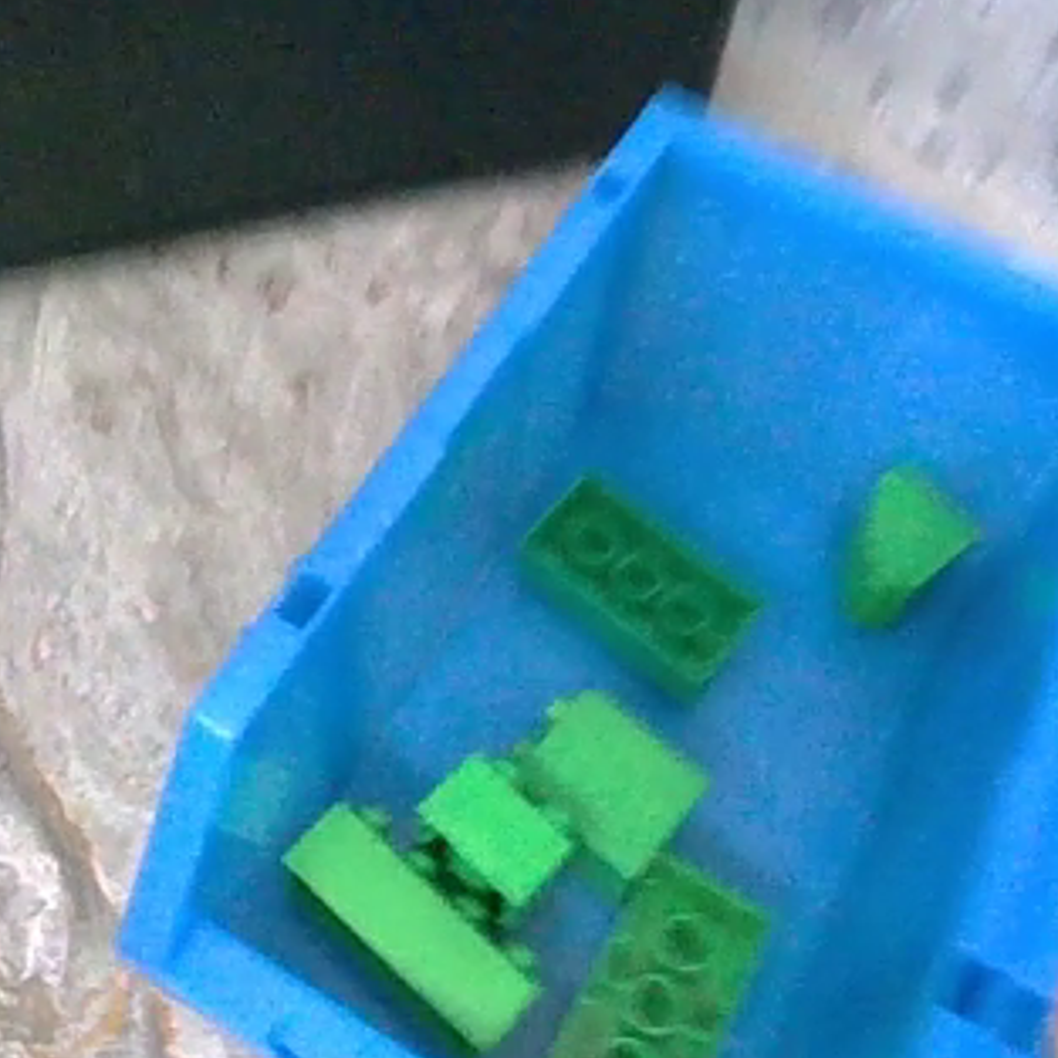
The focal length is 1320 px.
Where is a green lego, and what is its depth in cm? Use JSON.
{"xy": [603, 559], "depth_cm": 37.3}
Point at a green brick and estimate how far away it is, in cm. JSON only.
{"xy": [346, 863], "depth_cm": 30.8}
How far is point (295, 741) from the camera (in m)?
0.284
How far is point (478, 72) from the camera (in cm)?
42.1
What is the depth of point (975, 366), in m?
0.344
